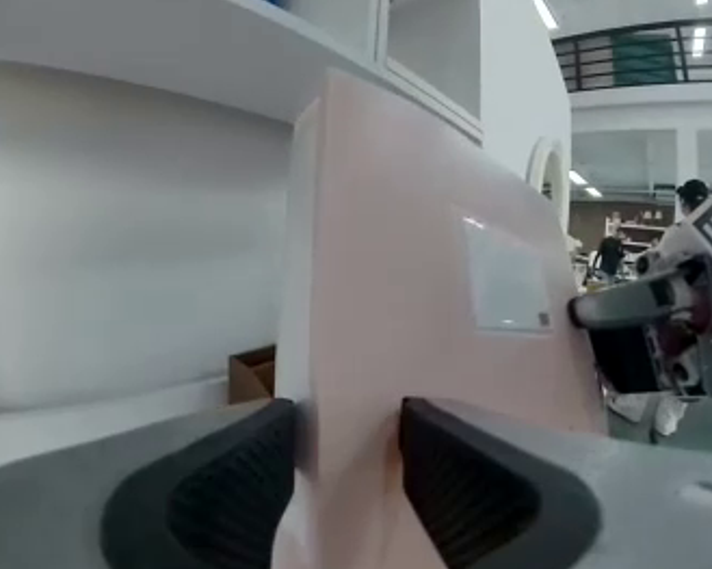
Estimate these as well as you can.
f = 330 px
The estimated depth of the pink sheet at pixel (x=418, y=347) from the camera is 0.13 metres.
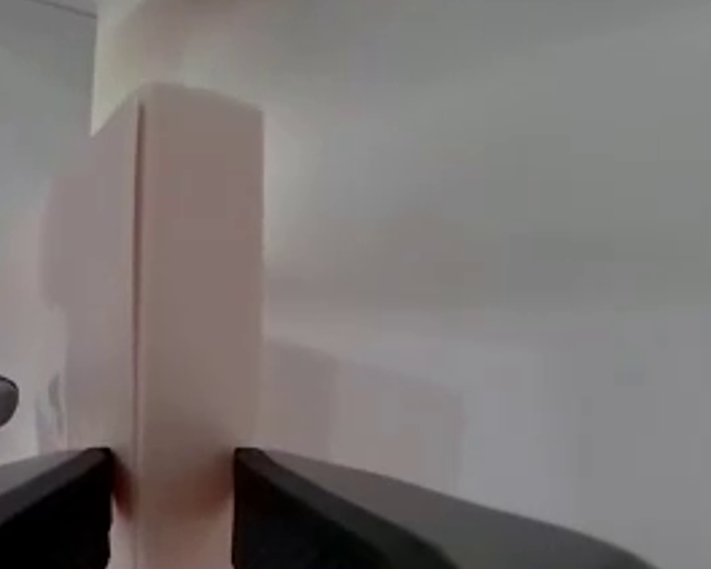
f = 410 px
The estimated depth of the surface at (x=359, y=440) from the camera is 0.21 metres.
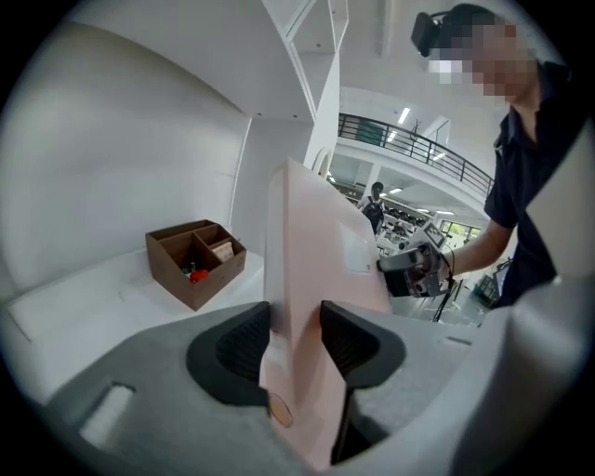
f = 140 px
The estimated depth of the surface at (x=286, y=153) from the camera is 0.42 metres.
